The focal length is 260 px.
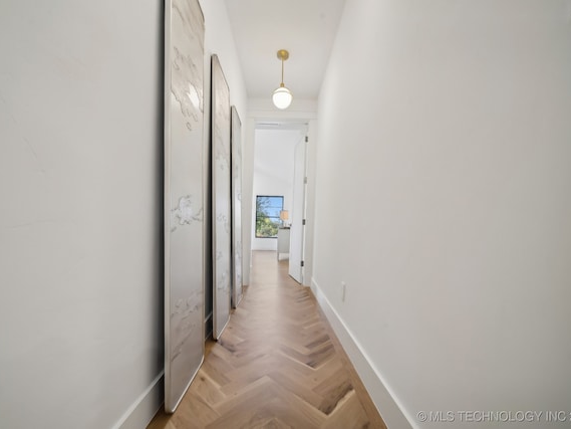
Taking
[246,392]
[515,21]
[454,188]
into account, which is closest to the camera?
[515,21]

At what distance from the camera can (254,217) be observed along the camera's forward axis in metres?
8.29

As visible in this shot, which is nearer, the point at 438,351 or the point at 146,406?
the point at 438,351

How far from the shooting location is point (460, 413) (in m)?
0.78

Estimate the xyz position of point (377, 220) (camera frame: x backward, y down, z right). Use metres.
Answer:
(-1.47, 0.03, 0.52)

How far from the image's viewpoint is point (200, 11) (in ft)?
5.33

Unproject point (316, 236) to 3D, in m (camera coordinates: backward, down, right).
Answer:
(-3.60, 0.31, 0.43)

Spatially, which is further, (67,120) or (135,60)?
(135,60)

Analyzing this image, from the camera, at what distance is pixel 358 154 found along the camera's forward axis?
73.5 inches

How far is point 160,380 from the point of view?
1.25 metres

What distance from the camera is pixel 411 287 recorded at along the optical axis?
1.09 meters

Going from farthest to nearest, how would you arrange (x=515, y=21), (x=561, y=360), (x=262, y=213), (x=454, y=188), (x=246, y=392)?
1. (x=262, y=213)
2. (x=246, y=392)
3. (x=454, y=188)
4. (x=515, y=21)
5. (x=561, y=360)

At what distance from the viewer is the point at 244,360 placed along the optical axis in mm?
1794

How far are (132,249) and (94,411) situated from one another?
0.54m

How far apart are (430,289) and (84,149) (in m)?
1.25

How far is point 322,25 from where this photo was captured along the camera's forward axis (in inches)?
102

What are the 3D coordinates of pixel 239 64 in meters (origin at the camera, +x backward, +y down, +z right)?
(-3.26, -1.90, -0.59)

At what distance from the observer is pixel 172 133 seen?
1.22 metres

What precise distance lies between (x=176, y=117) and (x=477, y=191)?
128cm

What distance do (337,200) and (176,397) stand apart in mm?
1879

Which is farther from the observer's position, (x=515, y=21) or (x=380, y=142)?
(x=380, y=142)

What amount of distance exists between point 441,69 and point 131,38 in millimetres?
1174

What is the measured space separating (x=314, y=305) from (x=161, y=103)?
2.62 meters
